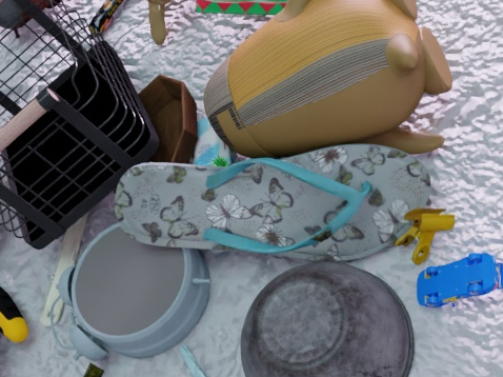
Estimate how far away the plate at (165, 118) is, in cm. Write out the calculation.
Opposite edges: (162, 75), (180, 162)
Physical span: about 8.5 cm
Span in pixels = sqrt((180 - 162)^2 + (162 - 75)^2) = 89 px
Focal length: about 970 px
Depth = focal length * physical span / span in pixels = 970 * 8.5 / 89 = 92.6 cm
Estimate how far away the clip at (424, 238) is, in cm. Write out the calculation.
Opposite edges: (453, 215), (413, 263)
Physical span: about 5.1 cm
Span in pixels = sqrt((453 - 413)^2 + (263 - 215)^2) = 62 px
Depth = focal length * physical span / span in pixels = 970 * 5.1 / 62 = 79.8 cm
